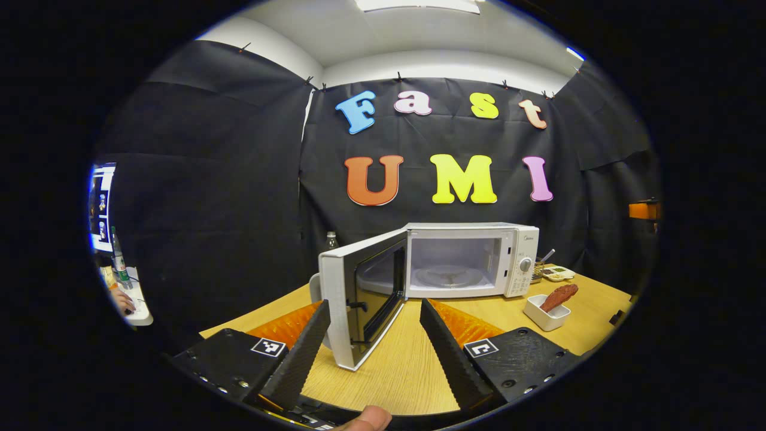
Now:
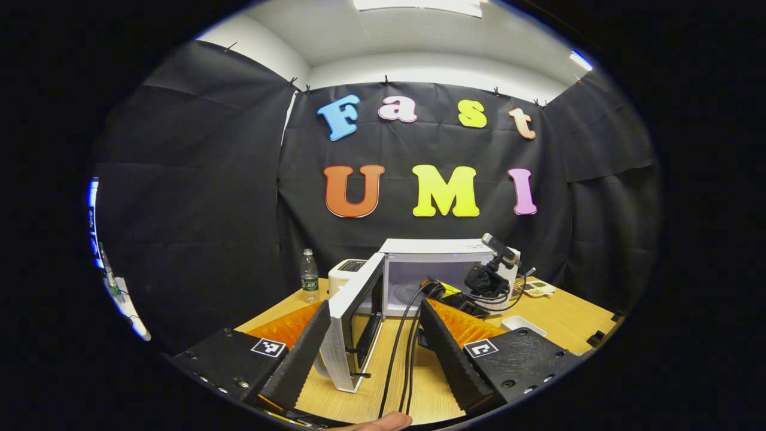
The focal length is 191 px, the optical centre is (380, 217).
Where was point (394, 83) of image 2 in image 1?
[406, 79]
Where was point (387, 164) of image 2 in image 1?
[405, 155]
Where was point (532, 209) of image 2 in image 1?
[548, 196]
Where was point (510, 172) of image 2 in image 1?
[524, 160]
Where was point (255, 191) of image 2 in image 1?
[277, 181]
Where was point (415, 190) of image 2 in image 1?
[434, 178]
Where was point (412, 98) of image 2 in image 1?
[425, 92]
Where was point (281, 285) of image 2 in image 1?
[301, 274]
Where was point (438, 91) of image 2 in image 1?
[450, 86]
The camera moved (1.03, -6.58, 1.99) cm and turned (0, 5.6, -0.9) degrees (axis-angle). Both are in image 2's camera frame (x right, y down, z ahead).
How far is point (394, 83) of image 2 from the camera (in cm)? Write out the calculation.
Match in image 1: (406, 79)
Lens distortion: too large to triangulate
Estimated depth: about 93.9 cm
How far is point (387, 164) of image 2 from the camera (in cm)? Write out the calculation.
Match in image 1: (405, 155)
Lens distortion: too large to triangulate
Estimated depth: about 93.3 cm
